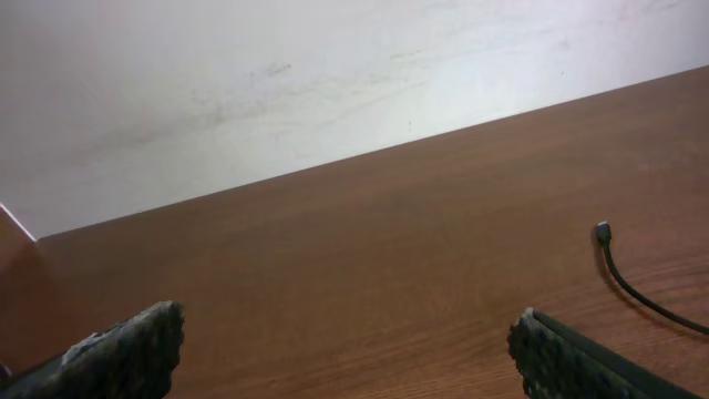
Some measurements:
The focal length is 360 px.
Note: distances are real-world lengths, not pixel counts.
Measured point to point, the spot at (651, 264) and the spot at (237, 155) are 56.9cm apart.
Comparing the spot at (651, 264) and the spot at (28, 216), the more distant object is the spot at (28, 216).
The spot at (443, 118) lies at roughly 62.0cm from the camera.
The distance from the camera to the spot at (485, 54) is 57.3cm.
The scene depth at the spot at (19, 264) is 59.3cm.
